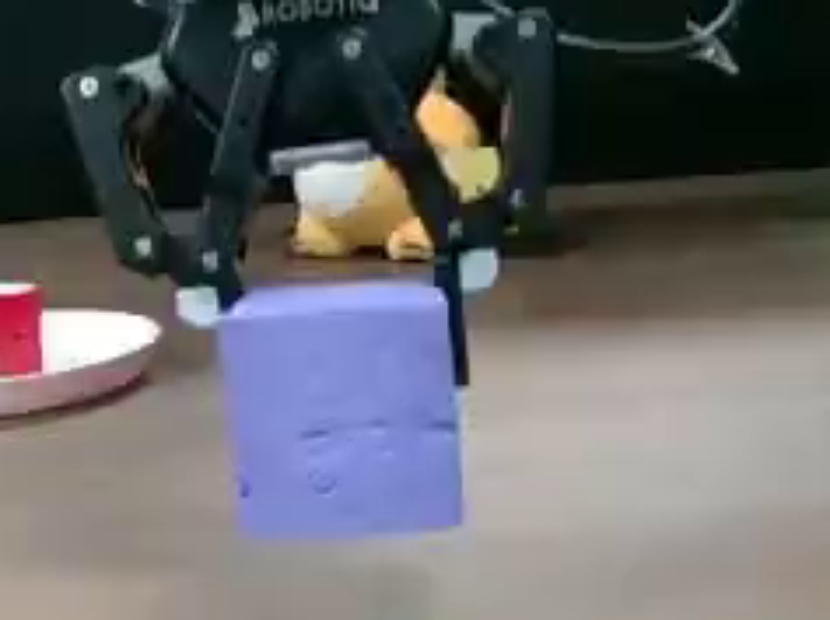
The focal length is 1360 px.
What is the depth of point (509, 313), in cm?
84.4
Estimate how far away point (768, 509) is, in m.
0.477
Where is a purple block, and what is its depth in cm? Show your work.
Position in the image: (337, 366)
Opposite edges: (228, 421), (455, 400)
Apparent size = sqrt((455 - 228)^2 + (421 - 400)^2) = 228 px
Physical size: about 5.5 cm
Distance from the camera = focal length * physical size / apparent size = 1360 * 5.5 / 228 = 32.8 cm
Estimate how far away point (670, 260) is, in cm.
99.8
